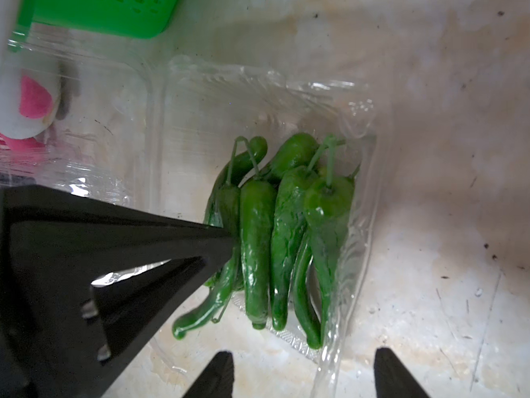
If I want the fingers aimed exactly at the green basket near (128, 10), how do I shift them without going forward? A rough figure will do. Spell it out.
Left twelve centimetres, then up thirteen centimetres
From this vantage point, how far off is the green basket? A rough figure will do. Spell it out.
Eighteen centimetres
